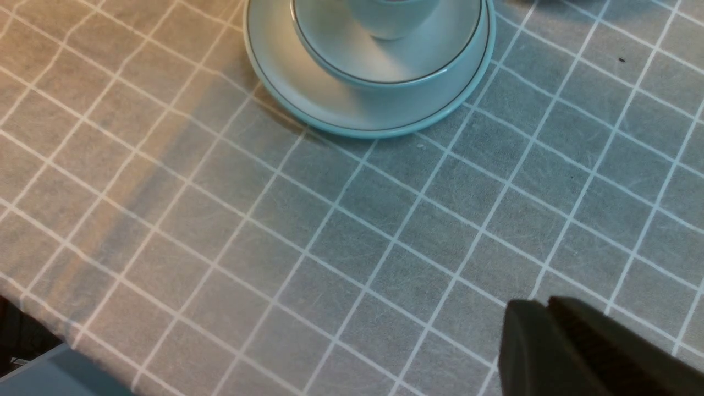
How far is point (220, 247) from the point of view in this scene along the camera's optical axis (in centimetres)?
34.2

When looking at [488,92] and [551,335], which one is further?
[488,92]

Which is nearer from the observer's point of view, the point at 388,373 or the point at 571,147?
the point at 388,373

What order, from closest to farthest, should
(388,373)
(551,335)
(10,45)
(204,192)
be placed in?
(551,335), (388,373), (204,192), (10,45)

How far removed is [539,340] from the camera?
0.304ft

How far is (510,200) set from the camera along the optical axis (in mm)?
354

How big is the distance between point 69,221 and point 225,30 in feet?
0.585

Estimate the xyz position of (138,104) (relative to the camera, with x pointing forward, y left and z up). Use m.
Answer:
(0.367, 0.163, 0.075)

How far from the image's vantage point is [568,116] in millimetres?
370

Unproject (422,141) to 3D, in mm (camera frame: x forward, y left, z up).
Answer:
(363, -44, 48)

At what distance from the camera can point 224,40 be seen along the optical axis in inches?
14.97

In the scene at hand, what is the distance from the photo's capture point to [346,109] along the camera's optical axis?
13.98 inches

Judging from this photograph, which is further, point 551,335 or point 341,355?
point 341,355

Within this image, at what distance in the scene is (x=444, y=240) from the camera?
345 millimetres

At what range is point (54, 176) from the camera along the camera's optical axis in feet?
1.156

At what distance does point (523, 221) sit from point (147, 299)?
0.856ft

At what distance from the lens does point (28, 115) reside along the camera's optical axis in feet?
1.193

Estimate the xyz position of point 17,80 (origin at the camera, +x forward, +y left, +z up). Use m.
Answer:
(0.371, 0.255, 0.094)

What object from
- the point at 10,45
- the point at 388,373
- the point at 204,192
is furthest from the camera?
the point at 10,45

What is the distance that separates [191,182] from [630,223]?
12.18 inches

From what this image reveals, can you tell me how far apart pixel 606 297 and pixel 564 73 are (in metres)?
0.167

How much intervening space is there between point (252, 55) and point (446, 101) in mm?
142

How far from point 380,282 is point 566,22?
249mm
